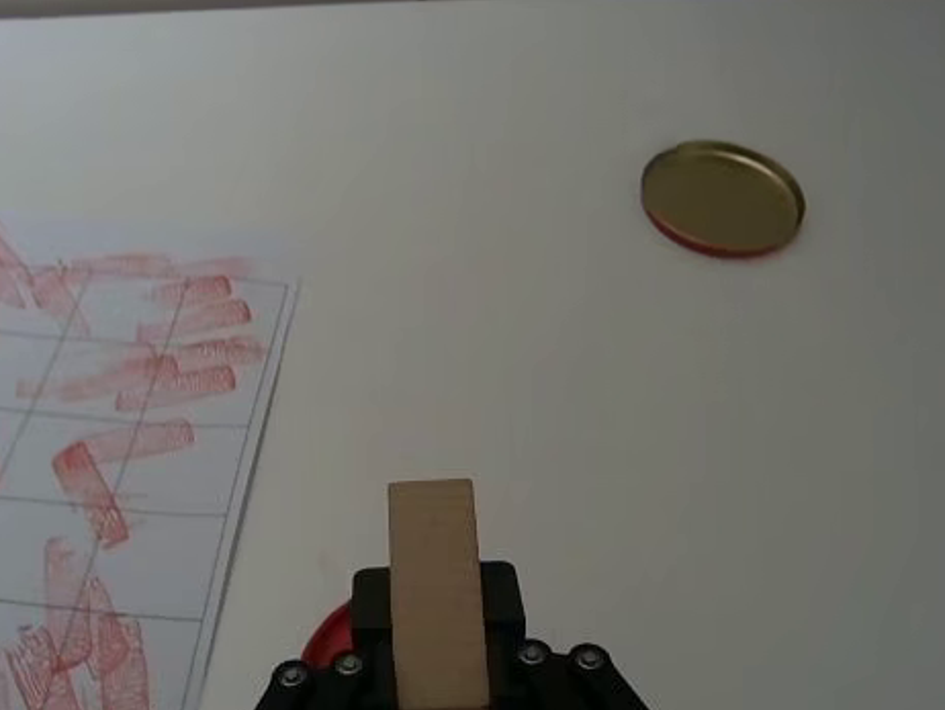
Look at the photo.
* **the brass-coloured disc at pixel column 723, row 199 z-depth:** 0.331 m
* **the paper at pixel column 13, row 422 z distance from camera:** 0.274 m
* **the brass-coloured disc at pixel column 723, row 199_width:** 0.064 m
